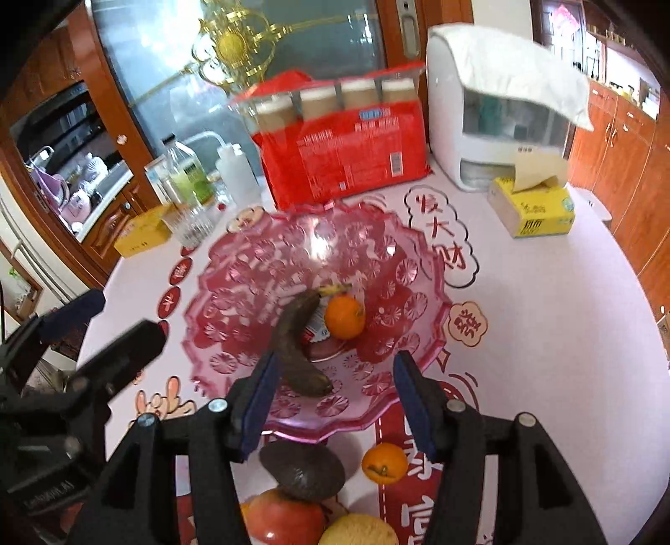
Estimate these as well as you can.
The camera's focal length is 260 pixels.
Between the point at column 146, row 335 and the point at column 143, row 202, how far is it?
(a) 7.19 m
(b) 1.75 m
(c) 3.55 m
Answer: b
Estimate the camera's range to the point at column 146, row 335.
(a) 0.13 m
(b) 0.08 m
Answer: b
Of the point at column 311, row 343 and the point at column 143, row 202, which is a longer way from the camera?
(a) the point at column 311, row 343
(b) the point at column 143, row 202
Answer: b
